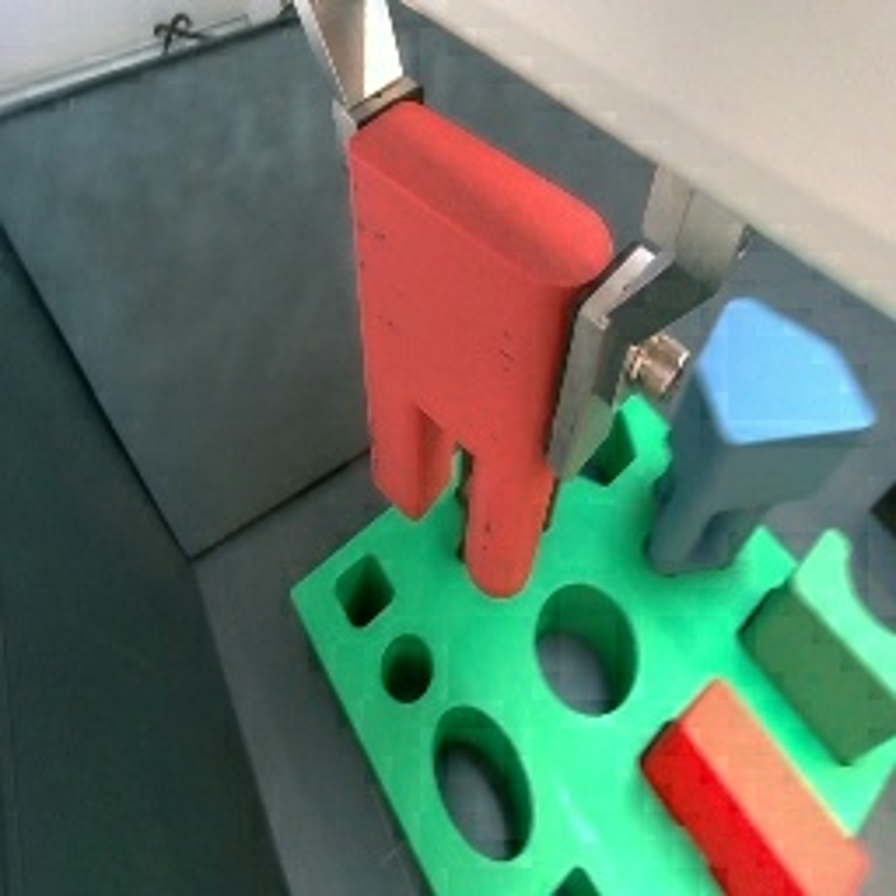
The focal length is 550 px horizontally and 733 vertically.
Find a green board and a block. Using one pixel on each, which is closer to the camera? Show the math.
Green board: pixel (421, 663), depth ~ 29.8 cm
Block: pixel (761, 827), depth ~ 19.6 cm
Comparison: 19.6 < 29.8
Closer to the camera: block
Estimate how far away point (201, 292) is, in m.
0.34
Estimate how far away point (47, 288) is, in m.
0.30
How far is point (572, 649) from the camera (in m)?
0.33
